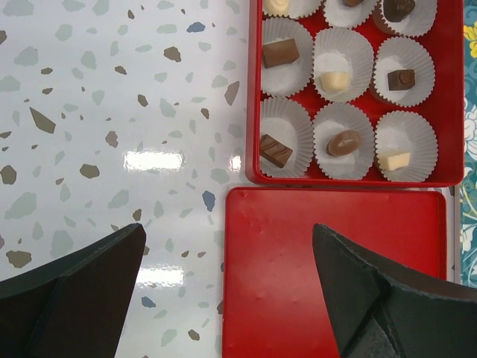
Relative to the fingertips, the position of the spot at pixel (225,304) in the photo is lower.
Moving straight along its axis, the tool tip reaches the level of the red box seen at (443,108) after 16.9cm.
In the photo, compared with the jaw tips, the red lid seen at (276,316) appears lower.
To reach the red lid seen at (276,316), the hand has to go right.
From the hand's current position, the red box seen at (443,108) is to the right.
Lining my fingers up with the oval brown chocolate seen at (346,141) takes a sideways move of 11.5cm to the right.
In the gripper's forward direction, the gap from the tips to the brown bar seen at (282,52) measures 21.7cm.
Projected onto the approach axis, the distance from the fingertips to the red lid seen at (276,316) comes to 1.6cm.
